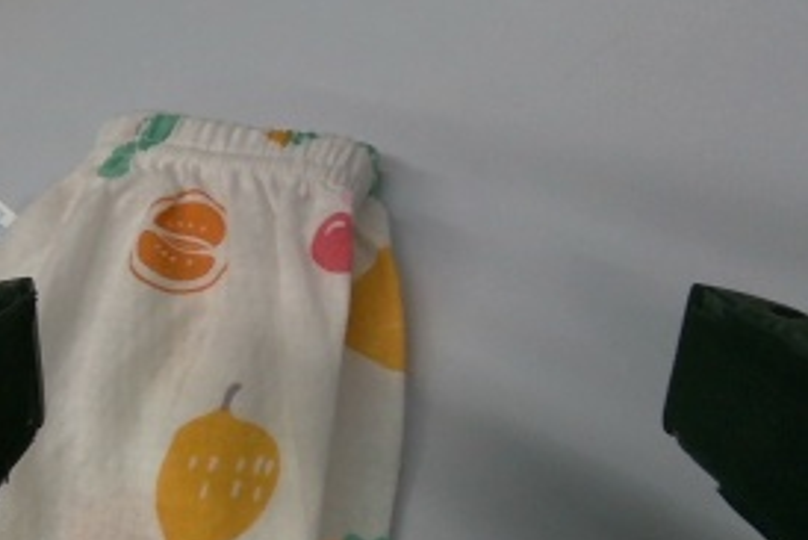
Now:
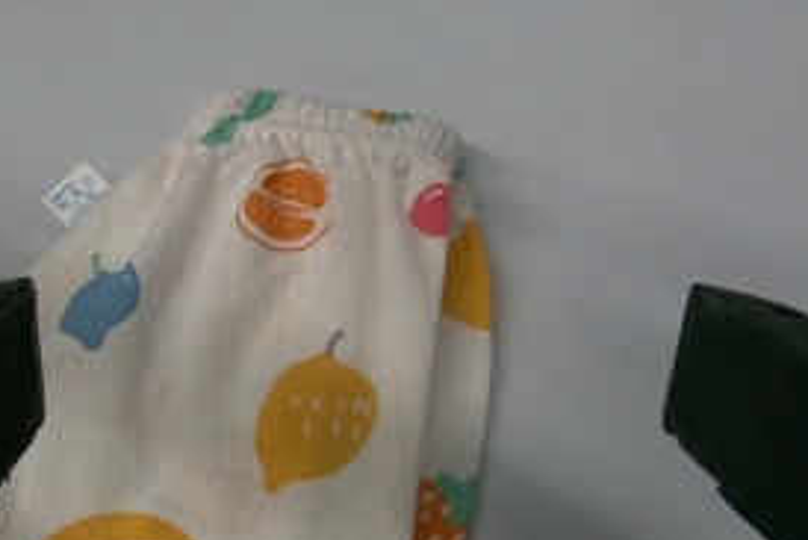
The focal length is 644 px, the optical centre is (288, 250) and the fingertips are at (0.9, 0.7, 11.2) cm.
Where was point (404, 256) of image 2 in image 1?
[303, 297]
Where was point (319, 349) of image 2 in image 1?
[216, 404]
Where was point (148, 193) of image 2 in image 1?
[45, 232]
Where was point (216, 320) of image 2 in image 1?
[111, 372]
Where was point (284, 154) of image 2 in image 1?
[180, 186]
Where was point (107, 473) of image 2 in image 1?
out of view
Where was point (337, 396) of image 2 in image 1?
[235, 456]
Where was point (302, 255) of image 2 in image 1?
[202, 296]
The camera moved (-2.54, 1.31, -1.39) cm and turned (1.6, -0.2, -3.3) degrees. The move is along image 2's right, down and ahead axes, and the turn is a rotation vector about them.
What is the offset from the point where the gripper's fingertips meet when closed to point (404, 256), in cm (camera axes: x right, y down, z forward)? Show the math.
Same point in image 1: (303, 297)
Lens distortion: small
Without the rotation = (303, 297) rotated by (-1.6, 0.2, 3.3) degrees = (302, 316)
Parallax in x = 302 − 404 = -102 px
Pixels from centre = 302 − 288 = 14 px
Depth = (focal length × move right − pixels from centre × move ahead) ÷ parallax = (644 × (-2.54) − 14 × (-1.39)) ÷ (-102) = (-1635.76 − (-19.46)) ÷ (-102) = -1616.3 ÷ (-102) = 15.8 cm
Right of the camera = (x − centre x) × depth ÷ focal length = (404 − 288) × 15.8 ÷ 644 = 2.8 cm
Down from the camera = (y − centre y) × depth ÷ focal length = (256 − 250) × 15.8 ÷ 644 = 0.1 cm
Offset = (right, down, depth) − fingertips = (2.8, 0.1, 15.8) − (0.9, 0.7, 11.2) = (1.9, -0.6, 4.6) cm
Between the fingers? no
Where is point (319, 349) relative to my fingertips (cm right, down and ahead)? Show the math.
Same point in image 1: (216, 404)
Lens distortion: small
Without the rotation = (216, 404) rotated by (-1.6, 0.2, 3.3) degrees = (208, 419)
Parallax in x = 208 − 319 = -111 px
Pixels from centre = 208 − 288 = -80 px
Depth = (focal length × move right − pixels from centre × move ahead) ÷ parallax = (644 × (-2.54) − (-80) × (-1.39)) ÷ (-111) = (-1635.76 − 111.2) ÷ (-111) = -1746.96 ÷ (-111) = 15.7 cm
Right of the camera = (x − centre x) × depth ÷ focal length = (319 − 288) × 15.7 ÷ 644 = 0.8 cm
Down from the camera = (y − centre y) × depth ÷ focal length = (349 − 250) × 15.7 ÷ 644 = 2.4 cm
Offset = (right, down, depth) − fingertips = (0.8, 2.4, 15.7) − (0.9, 0.7, 11.2) = (-0.1, 1.7, 4.5) cm
Between the fingers? no
